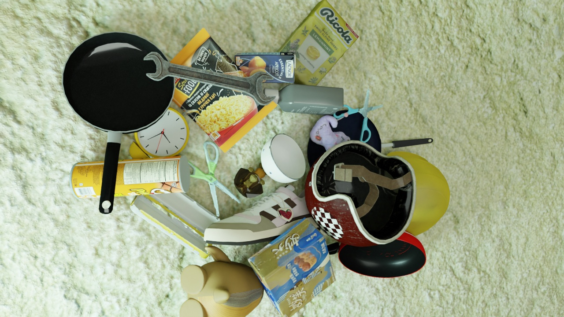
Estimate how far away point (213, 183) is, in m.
0.894
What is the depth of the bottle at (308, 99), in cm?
91.4
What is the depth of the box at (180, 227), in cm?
87.9
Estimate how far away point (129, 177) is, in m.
0.772
